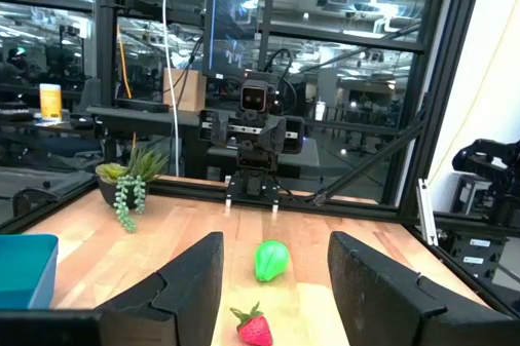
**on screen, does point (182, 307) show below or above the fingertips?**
below

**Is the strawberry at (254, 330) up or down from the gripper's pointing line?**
down

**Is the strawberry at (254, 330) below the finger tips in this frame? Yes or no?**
yes

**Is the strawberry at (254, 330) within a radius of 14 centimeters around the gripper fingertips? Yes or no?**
no

